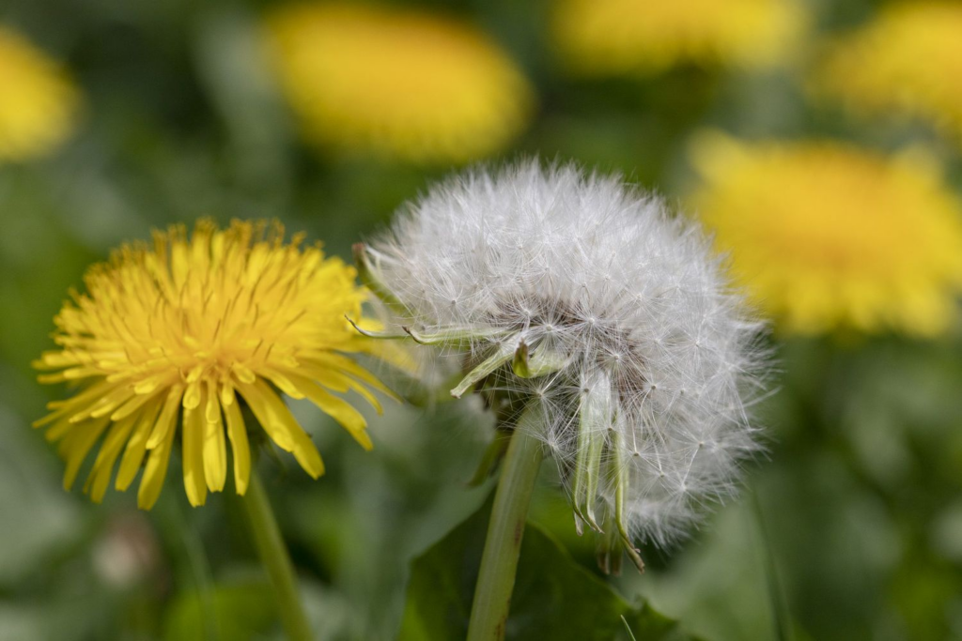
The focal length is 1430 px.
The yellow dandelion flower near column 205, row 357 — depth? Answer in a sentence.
It's roughly 15.1 cm from the lens.
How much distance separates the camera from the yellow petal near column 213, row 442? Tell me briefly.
Depth: 14.7 cm.
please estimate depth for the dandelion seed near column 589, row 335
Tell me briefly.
Estimated at 14.9 cm.
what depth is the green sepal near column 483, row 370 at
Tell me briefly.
About 14.1 cm.
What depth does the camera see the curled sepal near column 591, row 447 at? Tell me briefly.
Around 14.0 cm.
